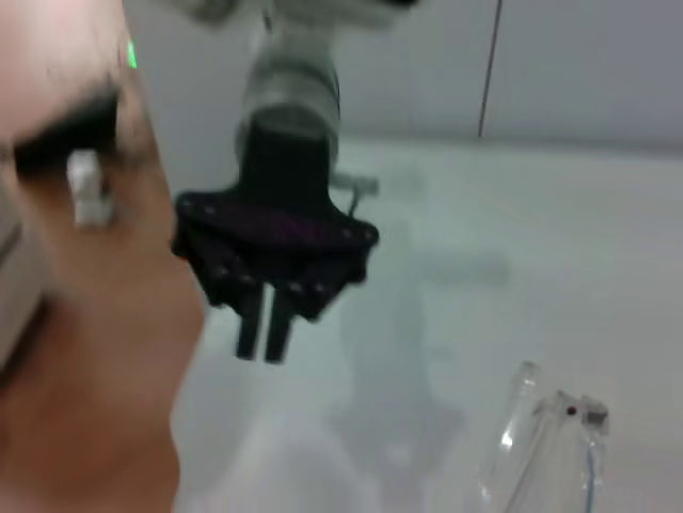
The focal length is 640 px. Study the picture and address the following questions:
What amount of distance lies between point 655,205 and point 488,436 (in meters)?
0.36

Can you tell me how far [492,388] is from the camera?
1.589 ft

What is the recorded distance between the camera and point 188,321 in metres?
1.45

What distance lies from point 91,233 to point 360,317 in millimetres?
1307

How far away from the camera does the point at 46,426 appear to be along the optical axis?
48.62 inches

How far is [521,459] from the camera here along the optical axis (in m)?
0.43

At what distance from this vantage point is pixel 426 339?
1.710 feet

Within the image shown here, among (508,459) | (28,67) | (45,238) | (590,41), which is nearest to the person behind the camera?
(508,459)

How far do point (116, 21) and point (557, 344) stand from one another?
2.57m

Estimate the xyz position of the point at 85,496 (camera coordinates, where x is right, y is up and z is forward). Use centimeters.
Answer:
(-45.5, -41.3, 113.1)

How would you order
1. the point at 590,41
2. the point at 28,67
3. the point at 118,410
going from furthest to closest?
the point at 28,67, the point at 118,410, the point at 590,41

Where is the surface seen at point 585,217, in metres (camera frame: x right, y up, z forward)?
(0.236, 0.041, 0.649)

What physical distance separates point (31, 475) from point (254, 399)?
896mm

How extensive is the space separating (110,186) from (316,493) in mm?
1577

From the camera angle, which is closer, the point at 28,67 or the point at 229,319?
the point at 229,319

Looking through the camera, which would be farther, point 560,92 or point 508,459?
point 560,92

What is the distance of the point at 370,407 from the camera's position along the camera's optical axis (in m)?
0.47

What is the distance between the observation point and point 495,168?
70.6cm

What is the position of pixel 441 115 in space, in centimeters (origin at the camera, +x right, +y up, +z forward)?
(10.4, 16.0, 73.0)

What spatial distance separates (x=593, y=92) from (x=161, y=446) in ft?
3.15

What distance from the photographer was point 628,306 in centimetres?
55.9

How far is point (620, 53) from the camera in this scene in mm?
645

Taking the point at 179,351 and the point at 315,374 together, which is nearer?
the point at 315,374
